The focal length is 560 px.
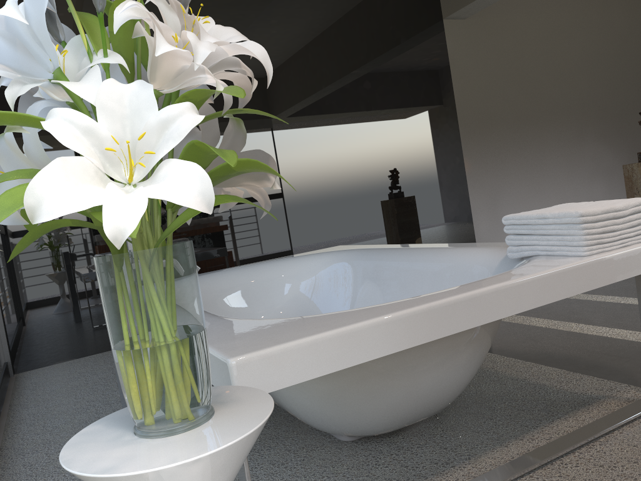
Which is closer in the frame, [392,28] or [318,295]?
[318,295]

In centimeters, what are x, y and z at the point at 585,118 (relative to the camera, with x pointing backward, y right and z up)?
(-612, 292, 129)

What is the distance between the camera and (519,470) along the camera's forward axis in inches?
55.2

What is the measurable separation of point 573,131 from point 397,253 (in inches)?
173

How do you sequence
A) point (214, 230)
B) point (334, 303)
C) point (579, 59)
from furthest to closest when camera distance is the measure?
point (579, 59)
point (214, 230)
point (334, 303)

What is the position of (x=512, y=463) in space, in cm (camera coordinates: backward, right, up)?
(-144, 50, -59)

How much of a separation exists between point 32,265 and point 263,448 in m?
2.56

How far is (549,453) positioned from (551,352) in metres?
0.94

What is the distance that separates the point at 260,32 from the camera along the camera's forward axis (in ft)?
14.5

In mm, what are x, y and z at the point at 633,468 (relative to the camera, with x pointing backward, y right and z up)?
(-1364, 769, -574)

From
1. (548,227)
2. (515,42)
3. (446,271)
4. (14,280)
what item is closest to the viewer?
(548,227)

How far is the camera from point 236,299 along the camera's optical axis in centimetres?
285

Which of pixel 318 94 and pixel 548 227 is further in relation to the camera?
pixel 318 94

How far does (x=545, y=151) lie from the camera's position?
19.1ft

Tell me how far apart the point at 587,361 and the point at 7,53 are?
2.17 metres

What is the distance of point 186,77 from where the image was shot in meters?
0.71

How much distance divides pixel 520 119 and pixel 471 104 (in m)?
0.66

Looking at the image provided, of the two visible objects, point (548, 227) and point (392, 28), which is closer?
point (548, 227)

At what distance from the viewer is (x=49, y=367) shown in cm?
365

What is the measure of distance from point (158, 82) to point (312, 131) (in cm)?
396

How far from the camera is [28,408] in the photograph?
277 centimetres

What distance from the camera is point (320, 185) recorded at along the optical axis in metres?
4.63

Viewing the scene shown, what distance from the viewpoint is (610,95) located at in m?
6.32
